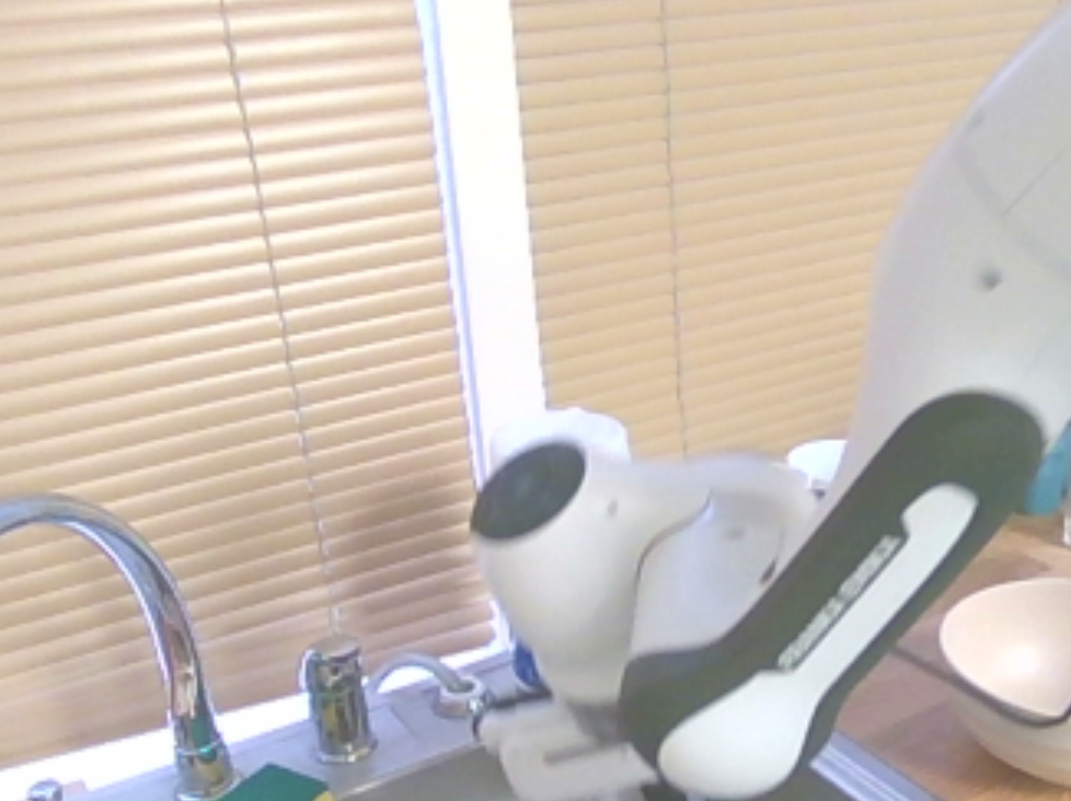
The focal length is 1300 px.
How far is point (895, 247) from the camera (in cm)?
51.8
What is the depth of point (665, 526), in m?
0.650
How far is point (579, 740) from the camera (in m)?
0.787
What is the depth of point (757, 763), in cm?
59.3
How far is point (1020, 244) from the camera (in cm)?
47.0
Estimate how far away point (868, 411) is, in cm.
51.5
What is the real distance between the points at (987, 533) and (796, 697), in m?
0.115
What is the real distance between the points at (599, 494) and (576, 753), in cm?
22.2
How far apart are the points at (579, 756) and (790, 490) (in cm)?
23.7
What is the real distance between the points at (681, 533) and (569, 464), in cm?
6.6
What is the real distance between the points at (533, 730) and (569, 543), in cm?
18.2
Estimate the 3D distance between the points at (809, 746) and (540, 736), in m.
0.228
